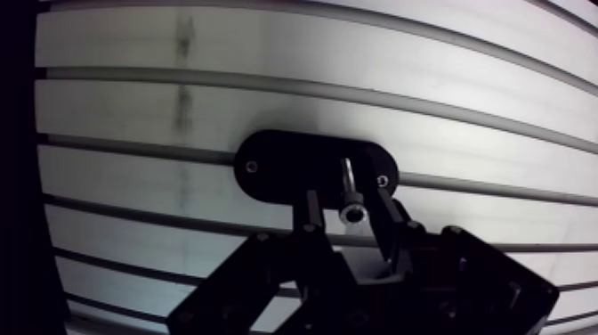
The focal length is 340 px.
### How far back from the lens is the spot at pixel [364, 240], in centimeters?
23.9

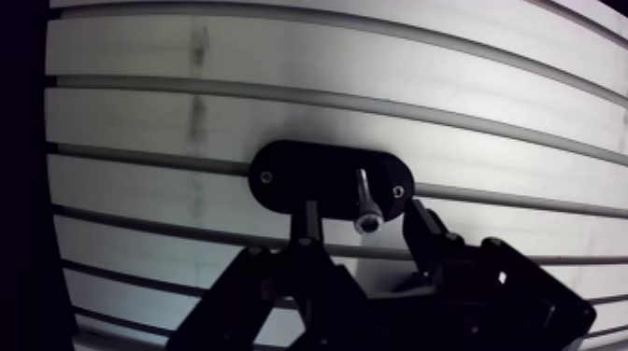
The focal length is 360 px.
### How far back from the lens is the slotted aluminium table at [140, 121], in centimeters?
21.6

